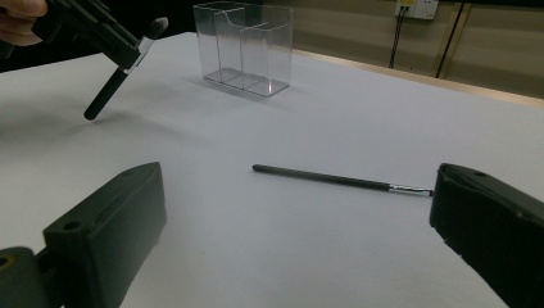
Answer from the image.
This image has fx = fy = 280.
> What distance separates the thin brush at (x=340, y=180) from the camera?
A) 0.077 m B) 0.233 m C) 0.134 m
B
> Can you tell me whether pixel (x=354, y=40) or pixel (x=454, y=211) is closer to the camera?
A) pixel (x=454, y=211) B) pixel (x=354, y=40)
A
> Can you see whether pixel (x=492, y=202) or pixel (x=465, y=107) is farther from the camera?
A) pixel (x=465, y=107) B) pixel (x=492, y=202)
A
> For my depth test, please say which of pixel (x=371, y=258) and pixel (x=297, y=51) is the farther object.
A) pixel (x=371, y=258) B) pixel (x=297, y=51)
B
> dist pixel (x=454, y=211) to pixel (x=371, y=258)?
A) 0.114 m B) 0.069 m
A
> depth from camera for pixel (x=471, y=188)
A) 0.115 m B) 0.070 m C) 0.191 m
B
